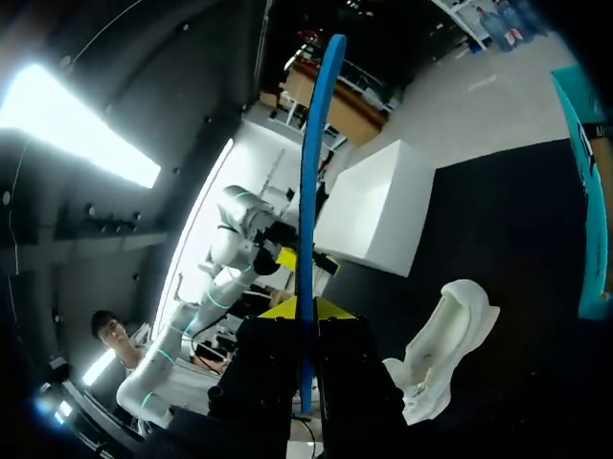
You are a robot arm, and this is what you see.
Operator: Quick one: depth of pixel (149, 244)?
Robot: Estimated at 127.3 inches.
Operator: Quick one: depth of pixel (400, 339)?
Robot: Estimated at 13.8 inches.
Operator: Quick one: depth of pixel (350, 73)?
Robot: Estimated at 99.5 inches.
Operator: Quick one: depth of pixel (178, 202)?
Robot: Estimated at 160.5 inches.
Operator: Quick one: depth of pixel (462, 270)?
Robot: Estimated at 11.7 inches.
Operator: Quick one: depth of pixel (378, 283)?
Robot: Estimated at 20.2 inches.
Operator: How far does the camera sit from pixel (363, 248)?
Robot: Maybe 16.0 inches.
